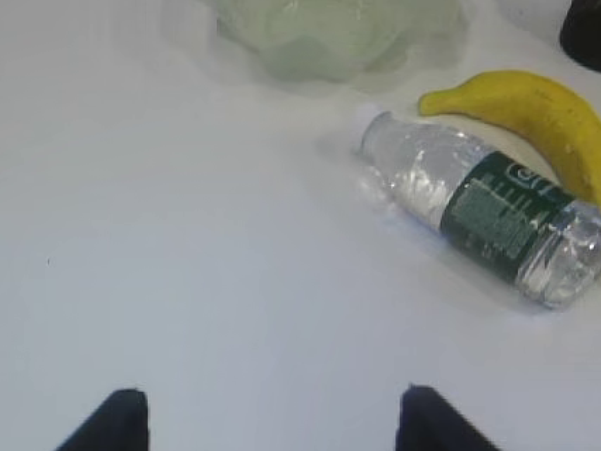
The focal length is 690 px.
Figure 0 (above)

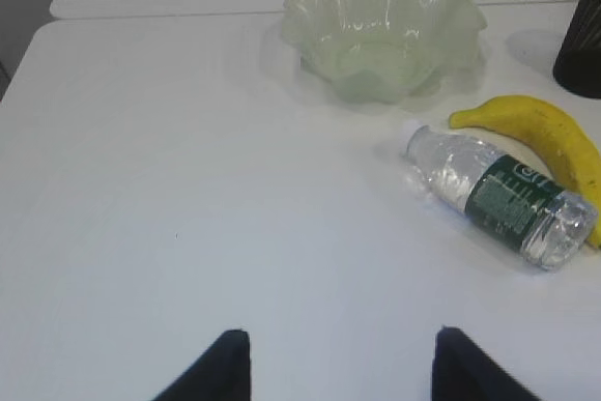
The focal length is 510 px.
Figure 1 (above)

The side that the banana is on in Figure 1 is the right.
